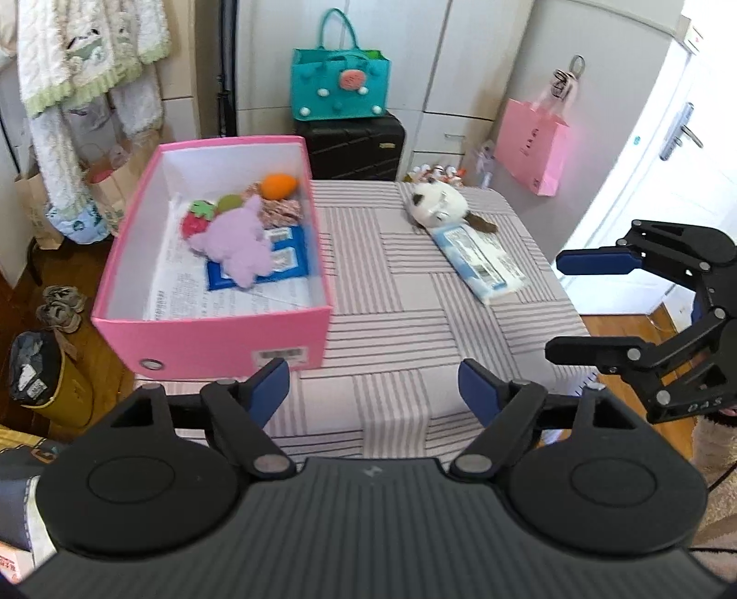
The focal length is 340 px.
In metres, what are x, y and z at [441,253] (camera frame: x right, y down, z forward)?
(0.102, -0.047, 0.495)

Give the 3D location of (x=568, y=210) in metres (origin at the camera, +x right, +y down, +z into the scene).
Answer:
(0.647, -0.243, 0.978)

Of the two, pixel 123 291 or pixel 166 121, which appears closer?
pixel 123 291

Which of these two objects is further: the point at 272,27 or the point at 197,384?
the point at 272,27

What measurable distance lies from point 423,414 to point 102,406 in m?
1.055

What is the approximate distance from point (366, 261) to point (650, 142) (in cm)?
92.5

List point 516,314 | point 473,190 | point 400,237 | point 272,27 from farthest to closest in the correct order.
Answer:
point 272,27 → point 473,190 → point 400,237 → point 516,314

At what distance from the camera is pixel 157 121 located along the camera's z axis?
39.27 inches

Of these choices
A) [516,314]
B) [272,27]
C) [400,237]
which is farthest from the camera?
[272,27]

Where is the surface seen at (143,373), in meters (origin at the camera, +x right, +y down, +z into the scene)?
(-0.228, 0.089, 0.282)

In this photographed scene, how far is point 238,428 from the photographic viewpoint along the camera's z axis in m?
0.073

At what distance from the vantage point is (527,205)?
1179 millimetres

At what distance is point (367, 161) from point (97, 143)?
113.8cm

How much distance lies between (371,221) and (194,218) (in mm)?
256

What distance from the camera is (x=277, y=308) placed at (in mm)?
380

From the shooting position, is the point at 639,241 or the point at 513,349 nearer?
the point at 639,241

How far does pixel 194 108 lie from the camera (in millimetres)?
1061

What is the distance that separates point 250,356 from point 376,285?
0.635 feet

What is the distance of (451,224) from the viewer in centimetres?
50.1

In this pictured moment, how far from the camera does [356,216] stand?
1.688 feet

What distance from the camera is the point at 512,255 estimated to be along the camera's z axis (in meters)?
0.524

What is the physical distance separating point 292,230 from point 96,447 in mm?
404

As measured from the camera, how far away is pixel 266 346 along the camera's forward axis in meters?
0.283
